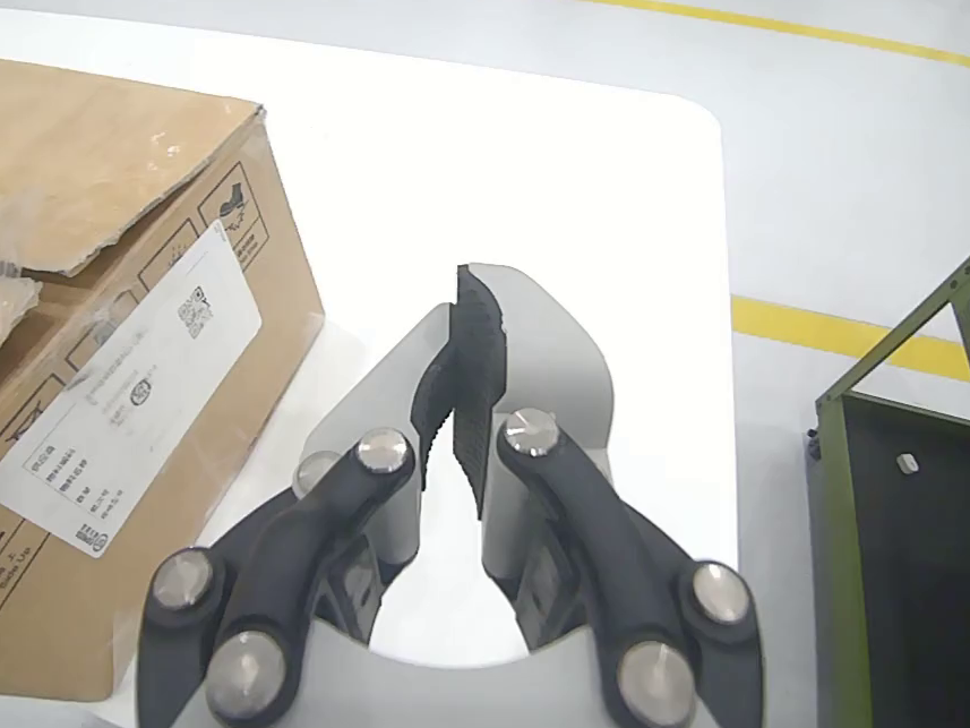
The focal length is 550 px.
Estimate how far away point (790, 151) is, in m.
1.534
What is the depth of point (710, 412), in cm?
33.5
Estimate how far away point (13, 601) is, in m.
0.188
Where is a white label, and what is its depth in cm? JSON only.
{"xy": [79, 471], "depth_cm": 20.5}
